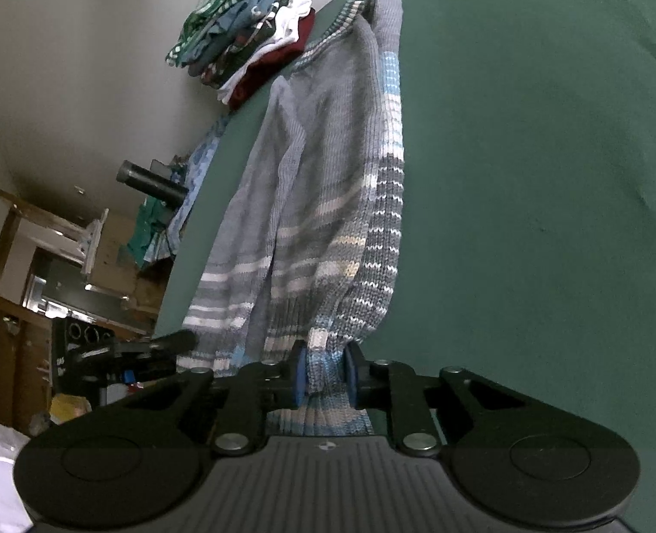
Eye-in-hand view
> Where in the image do you see the green table, and how far from the camera (in centimeters)?
521,205, 12.4 cm
> Could you check if the grey knitted sweater at 311,197 is closer to the camera than 60 cm?
Yep.
> Estimate the camera's range to pixel 299,505.
4.0 cm.
> Say how far pixel 286,304 is from pixel 175,235.
62.1 cm.
